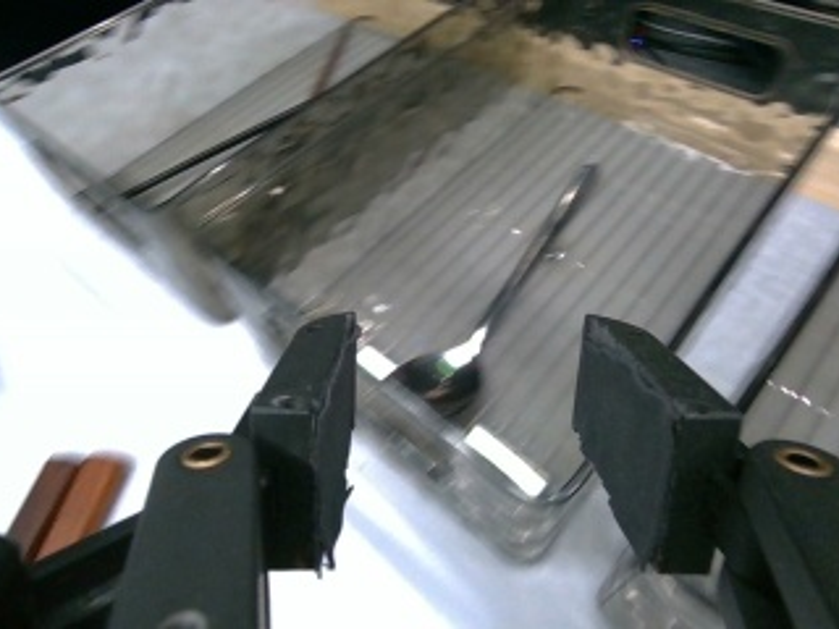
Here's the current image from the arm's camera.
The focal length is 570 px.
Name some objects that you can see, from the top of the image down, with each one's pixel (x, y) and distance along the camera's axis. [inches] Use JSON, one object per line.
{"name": "metal spoon", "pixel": [447, 381], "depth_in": 9.1}
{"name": "brown wooden stick", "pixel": [93, 491], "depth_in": 8.6}
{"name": "brown wooden stick", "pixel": [38, 509], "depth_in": 8.5}

